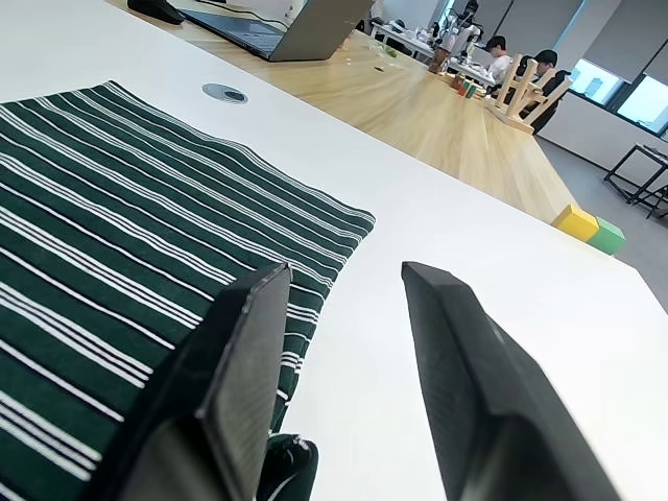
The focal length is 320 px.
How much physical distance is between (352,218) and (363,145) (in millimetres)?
210

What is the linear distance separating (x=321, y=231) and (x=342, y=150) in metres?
0.20

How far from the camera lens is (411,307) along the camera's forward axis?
8.8cm

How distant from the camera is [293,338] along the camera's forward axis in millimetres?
204

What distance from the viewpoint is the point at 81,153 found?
253mm

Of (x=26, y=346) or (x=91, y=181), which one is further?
(x=91, y=181)

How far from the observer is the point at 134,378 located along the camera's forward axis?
157 millimetres

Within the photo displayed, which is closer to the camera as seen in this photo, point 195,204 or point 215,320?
point 215,320

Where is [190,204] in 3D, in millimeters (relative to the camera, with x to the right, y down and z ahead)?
(-121, -50, 262)

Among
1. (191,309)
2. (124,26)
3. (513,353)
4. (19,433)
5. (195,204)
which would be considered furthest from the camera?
(124,26)

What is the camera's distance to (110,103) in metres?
0.32

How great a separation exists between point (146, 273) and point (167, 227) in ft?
0.16

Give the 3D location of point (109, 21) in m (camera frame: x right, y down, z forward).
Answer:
(-0.358, -0.381, 0.488)

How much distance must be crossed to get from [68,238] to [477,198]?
515 millimetres

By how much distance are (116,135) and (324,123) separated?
0.30 metres

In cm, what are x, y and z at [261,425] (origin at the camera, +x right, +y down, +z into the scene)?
(-1.7, 3.6, 7.1)

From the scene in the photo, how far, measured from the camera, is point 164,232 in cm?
22.9

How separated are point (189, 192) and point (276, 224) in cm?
7.7

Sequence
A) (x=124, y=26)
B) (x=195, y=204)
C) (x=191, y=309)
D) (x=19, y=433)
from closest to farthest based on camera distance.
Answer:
(x=19, y=433)
(x=191, y=309)
(x=195, y=204)
(x=124, y=26)

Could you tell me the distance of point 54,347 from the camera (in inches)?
6.05

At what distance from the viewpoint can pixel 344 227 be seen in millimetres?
323

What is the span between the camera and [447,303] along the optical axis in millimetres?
68
